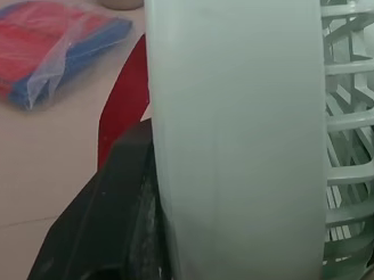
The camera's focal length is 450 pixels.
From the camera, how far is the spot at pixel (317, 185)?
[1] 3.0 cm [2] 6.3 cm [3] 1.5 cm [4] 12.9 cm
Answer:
[2] 6.3 cm
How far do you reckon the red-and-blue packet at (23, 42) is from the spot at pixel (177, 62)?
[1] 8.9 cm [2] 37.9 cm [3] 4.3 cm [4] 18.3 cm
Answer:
[2] 37.9 cm
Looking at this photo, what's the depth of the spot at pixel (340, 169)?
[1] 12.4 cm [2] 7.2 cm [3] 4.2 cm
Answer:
[2] 7.2 cm
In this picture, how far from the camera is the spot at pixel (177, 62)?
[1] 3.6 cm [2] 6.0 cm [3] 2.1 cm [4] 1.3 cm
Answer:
[2] 6.0 cm
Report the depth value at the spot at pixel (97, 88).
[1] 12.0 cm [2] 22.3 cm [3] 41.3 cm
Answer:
[3] 41.3 cm
